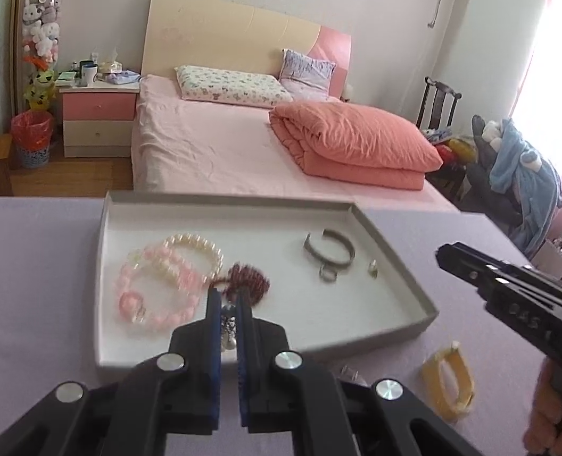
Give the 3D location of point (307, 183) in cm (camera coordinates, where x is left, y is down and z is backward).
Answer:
(-10.1, -16.6, -122.5)

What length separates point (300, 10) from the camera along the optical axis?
1.950 metres

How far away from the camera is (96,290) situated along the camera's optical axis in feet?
0.717

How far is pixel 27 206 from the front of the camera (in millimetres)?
298

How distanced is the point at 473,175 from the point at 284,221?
198.5 centimetres

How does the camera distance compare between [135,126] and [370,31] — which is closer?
[135,126]

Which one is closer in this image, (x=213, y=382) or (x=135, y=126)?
(x=213, y=382)

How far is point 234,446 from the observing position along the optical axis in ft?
0.630

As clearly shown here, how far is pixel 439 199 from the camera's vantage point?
4.975 feet

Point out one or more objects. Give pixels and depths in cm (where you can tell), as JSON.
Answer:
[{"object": "yellow bangle", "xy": [448, 381]}, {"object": "small charm", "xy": [372, 268], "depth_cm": 39.0}, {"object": "grey-rimmed white tray", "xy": [399, 254]}, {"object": "bed", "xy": [229, 136], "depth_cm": 136.1}, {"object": "dark red bead string", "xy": [248, 277]}, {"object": "silver bangle", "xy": [327, 244]}]

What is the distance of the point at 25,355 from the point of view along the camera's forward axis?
17.9 centimetres

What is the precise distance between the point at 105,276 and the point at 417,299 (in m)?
0.328

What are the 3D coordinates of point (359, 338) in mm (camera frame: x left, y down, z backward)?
(-69, 93, -262)

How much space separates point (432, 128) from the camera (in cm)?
247.0

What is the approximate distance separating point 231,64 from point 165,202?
1.924 meters

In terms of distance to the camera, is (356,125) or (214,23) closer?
(356,125)

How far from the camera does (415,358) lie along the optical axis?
305 millimetres

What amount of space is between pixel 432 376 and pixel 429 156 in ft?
4.323
